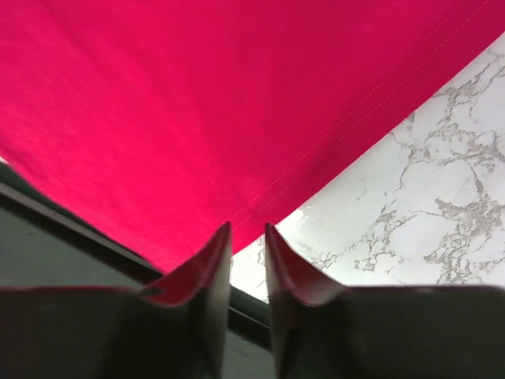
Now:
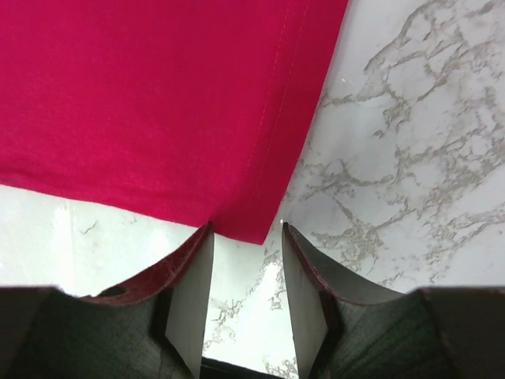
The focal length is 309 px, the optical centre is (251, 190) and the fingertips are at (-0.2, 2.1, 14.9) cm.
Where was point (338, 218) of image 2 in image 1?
[467, 189]
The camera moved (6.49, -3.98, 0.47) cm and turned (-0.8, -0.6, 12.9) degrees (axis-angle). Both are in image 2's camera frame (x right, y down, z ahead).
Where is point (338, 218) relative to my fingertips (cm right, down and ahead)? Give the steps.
Same point in image 1: (467, 189)
Lens distortion: small
Without the rotation = (467, 189) rotated by (0.8, 0.6, -12.9) degrees = (466, 136)
Disparity in x = 466 − 338 = 128 px
Pixels from centre = 466 − 251 = 215 px
Depth = (focal length × move right − pixels from centre × move ahead) ÷ disparity = (309 × 6.49 − 215 × 0.47) ÷ 128 = (2005.41 − 101.05) ÷ 128 = 1904.36 ÷ 128 = 14.9 cm
Right of the camera = (x − centre x) × depth ÷ focal length = (338 − 251) × 14.9 ÷ 309 = 4.2 cm
Down from the camera = (y − centre y) × depth ÷ focal length = (218 − 190) × 14.9 ÷ 309 = 1.4 cm
From the fingertips = (right, down, depth) − fingertips = (4.2, 1.4, 14.9) − (-0.2, 2.1, 14.9) = (4.4, -0.7, 0.0) cm
Between the fingers? maybe
